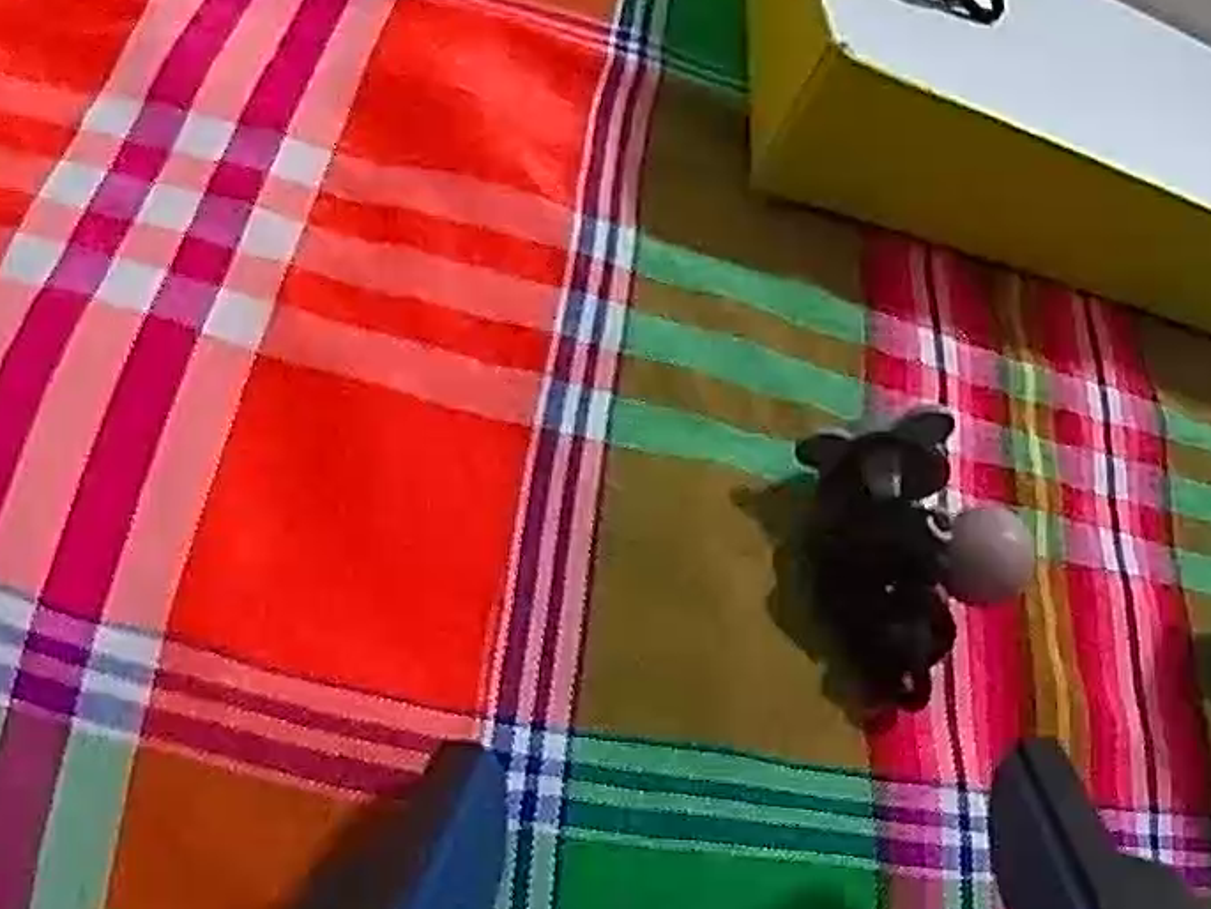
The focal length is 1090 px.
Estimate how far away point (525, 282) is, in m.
0.16
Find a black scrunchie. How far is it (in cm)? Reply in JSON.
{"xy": [884, 554], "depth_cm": 15.1}
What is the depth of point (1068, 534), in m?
0.18
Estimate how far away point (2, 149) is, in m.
0.14
